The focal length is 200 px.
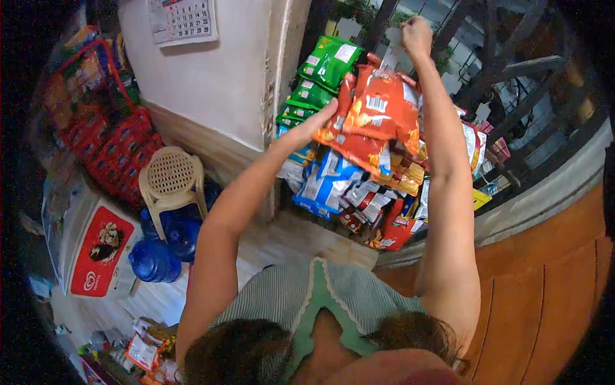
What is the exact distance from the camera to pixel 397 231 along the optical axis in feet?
2.190

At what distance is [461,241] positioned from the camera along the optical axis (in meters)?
0.194

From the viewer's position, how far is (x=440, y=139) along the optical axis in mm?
250

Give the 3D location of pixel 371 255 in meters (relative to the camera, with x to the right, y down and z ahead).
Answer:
(0.415, 0.498, 1.432)

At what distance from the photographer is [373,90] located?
291mm

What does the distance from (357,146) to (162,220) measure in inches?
36.49

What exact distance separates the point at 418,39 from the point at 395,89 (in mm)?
112

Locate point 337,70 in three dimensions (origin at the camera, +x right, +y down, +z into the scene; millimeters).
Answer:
(41, -260, 365)

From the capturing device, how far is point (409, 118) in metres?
0.294

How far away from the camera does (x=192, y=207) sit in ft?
2.673

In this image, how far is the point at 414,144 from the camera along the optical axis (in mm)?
306

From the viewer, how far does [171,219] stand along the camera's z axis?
0.752 m

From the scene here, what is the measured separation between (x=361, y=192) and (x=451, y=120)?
0.418 meters

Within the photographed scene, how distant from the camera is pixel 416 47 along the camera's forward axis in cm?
23.8

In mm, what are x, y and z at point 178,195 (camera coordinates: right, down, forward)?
(-616, 20, 704)
